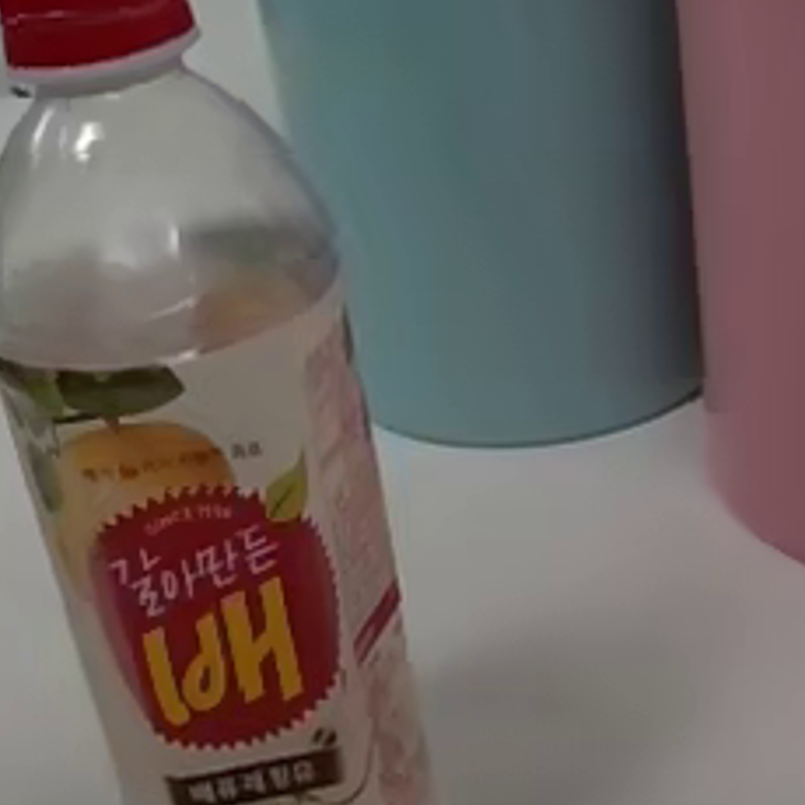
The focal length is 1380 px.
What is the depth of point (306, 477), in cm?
24.5
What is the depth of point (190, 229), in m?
0.225
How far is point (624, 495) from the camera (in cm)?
42.2
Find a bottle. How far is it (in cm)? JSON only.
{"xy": [166, 344], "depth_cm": 22.5}
